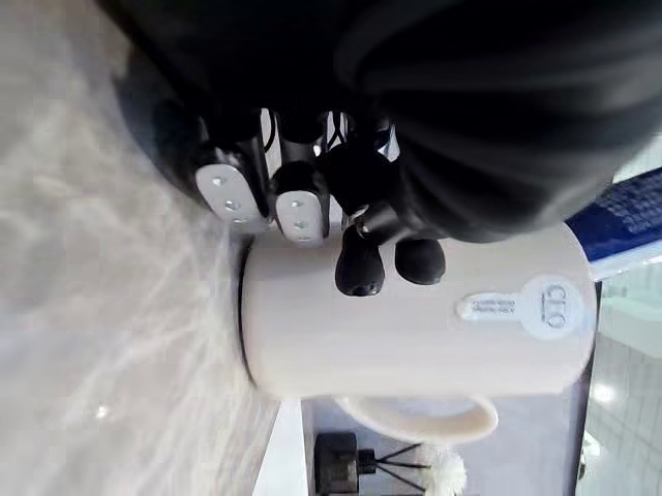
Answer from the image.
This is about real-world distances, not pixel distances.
For the log: distance between the spot at pixel (197, 157) and the spot at pixel (371, 270)?
=> Estimated: 5.2cm.
For the log: distance between the spot at pixel (442, 215) and the spot at pixel (569, 224)?
=> Estimated: 7.4cm.
For the log: distance between the spot at pixel (181, 128) and the spot at pixel (528, 306)?
=> Estimated: 10.4cm.
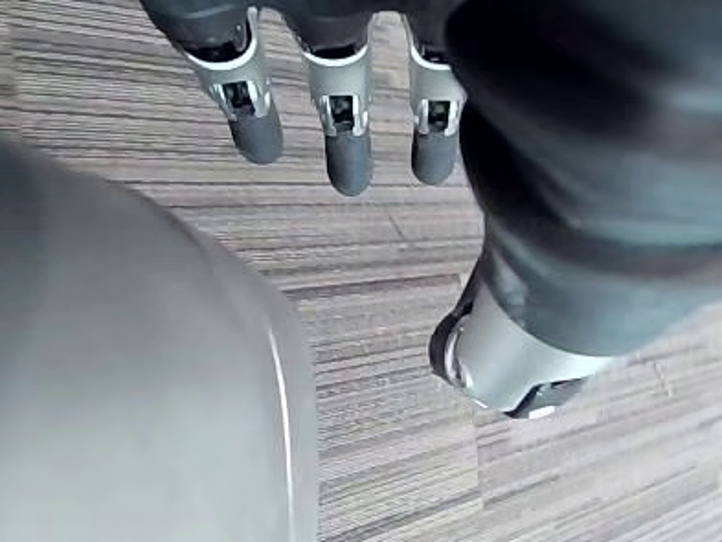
For the log: distance between the spot at pixel (89, 474) and the spot at pixel (8, 456)?
=> Estimated: 1.3cm.
For the log: distance between the spot at pixel (348, 118) and the spot at pixel (574, 528)?
=> Estimated: 71.4cm.
For the log: distance between the spot at pixel (359, 33) and the spot at pixel (221, 522)?
=> Estimated: 11.3cm.
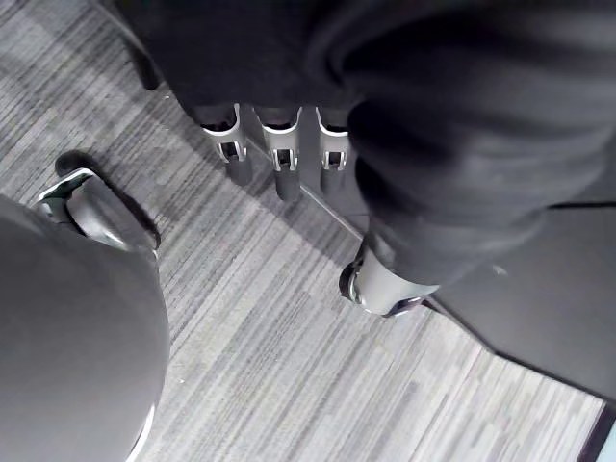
For the log: distance between the spot at pixel (115, 62) and the spot at pixel (285, 134)?
=> Estimated: 53.9cm.
For the log: distance between the spot at pixel (598, 73) and the spot at pixel (173, 422)?
=> Estimated: 71.9cm.
For the log: distance between the spot at pixel (180, 389) and the spot at pixel (30, 247)?
=> Estimated: 52.0cm.
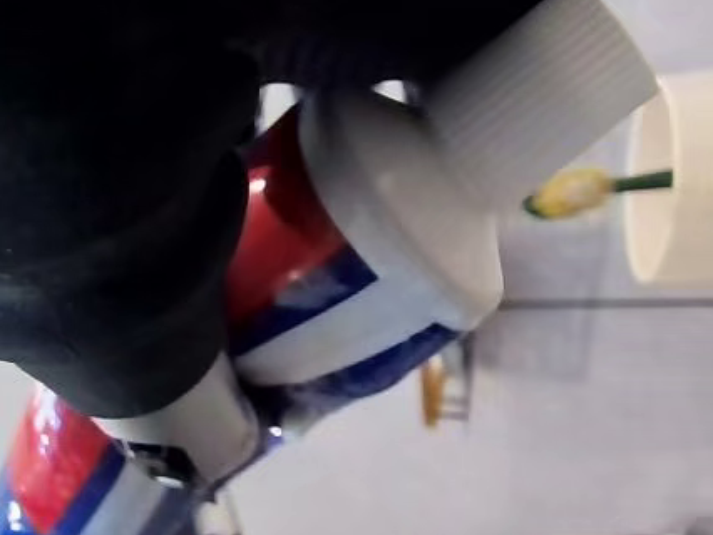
For the log: distance between the spot at pixel (385, 74) and the spot at pixel (300, 30)?
=> Estimated: 1.8cm.
For the log: distance between the spot at pixel (151, 489) and the spot at pixel (541, 345)?
=> Estimated: 61.3cm.
For the log: distance between the spot at pixel (518, 336) and the spot at pixel (683, 383)?
=> Estimated: 18.2cm.
